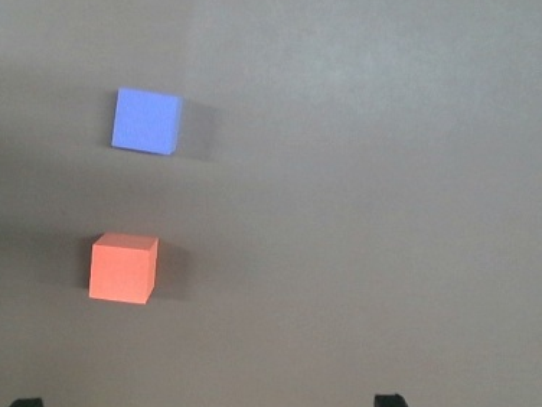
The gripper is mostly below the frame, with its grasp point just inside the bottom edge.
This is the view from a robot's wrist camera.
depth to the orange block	59 cm
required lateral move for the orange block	left
